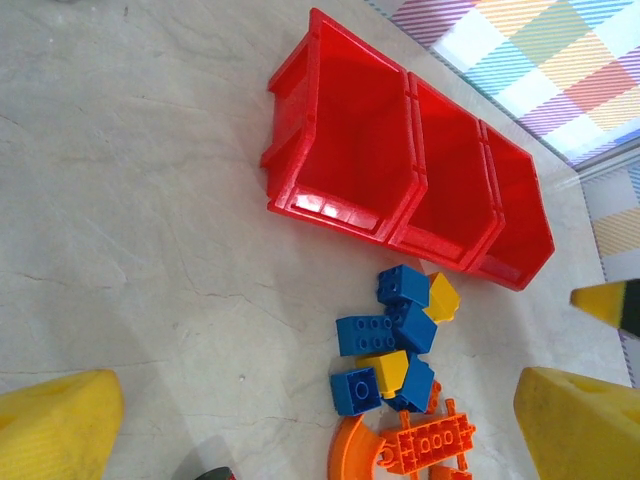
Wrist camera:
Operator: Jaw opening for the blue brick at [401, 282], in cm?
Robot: About 3 centimeters
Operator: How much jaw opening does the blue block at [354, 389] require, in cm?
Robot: About 4 centimeters
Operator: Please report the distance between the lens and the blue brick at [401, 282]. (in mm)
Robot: About 365 millimeters
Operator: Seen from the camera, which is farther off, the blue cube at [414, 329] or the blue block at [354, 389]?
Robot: The blue cube
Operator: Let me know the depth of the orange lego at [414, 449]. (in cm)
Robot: About 33 centimeters
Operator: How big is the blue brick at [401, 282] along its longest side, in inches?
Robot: About 2 inches
